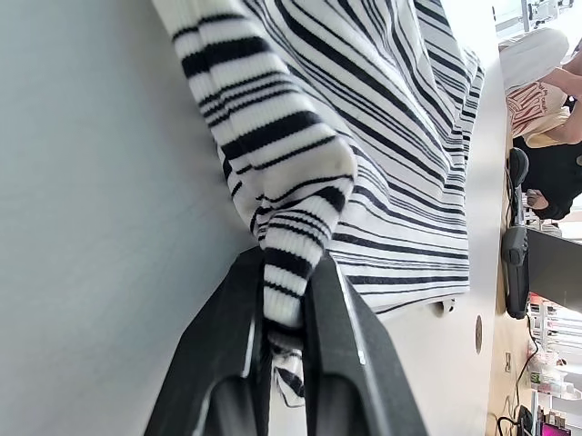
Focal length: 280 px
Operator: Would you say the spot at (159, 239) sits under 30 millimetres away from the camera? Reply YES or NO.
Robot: NO
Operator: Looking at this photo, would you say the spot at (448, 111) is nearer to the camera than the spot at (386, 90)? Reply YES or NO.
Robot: NO
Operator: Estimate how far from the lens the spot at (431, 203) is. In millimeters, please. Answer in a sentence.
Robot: Its depth is about 187 millimetres.
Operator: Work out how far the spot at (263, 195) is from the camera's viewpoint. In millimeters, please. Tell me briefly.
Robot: Roughly 77 millimetres.
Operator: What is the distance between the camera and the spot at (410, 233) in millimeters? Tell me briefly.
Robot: Roughly 162 millimetres.
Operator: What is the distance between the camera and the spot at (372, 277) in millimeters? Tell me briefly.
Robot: 135 millimetres.
